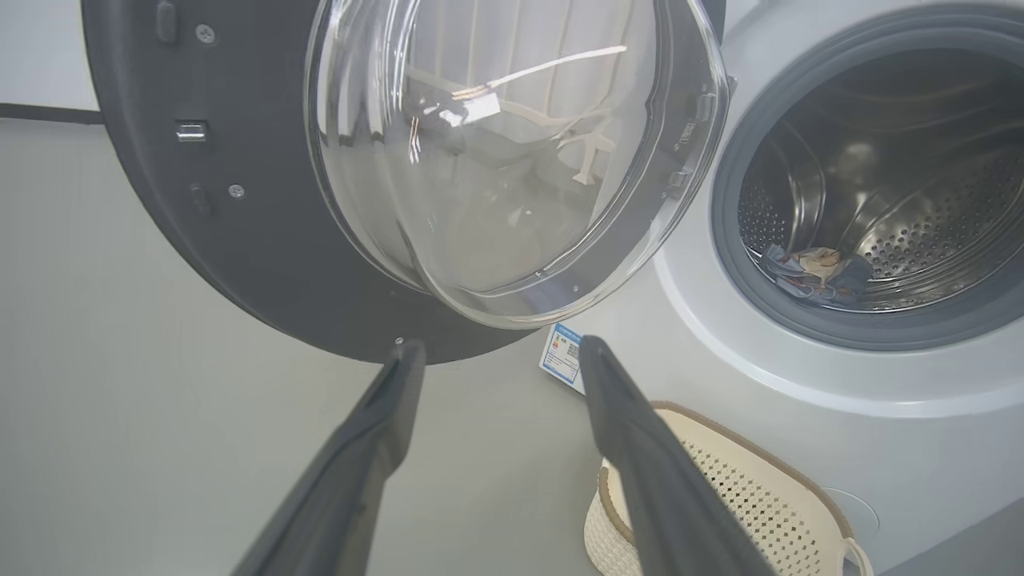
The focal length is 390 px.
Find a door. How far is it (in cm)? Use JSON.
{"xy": [321, 199], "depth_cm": 21.1}
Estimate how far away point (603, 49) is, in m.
0.22
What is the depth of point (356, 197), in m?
0.21
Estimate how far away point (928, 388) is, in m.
0.40
